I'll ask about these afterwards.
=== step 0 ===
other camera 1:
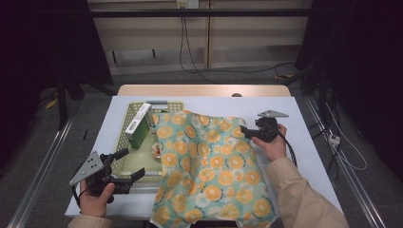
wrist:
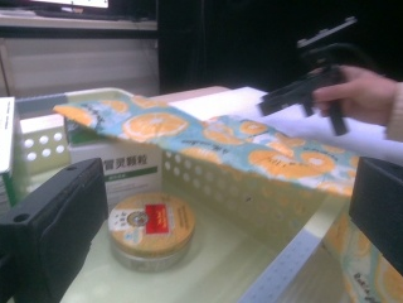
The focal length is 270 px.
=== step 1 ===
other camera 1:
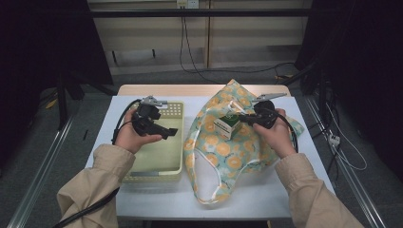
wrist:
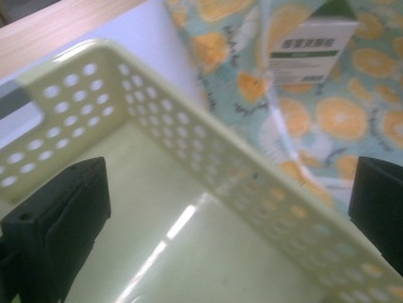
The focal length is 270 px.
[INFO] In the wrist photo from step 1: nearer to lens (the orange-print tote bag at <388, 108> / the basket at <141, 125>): the basket
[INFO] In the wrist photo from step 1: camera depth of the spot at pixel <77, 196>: 0.072 m
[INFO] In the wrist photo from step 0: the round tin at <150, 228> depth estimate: 0.217 m
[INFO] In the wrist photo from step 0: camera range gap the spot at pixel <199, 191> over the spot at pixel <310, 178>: 0.092 m
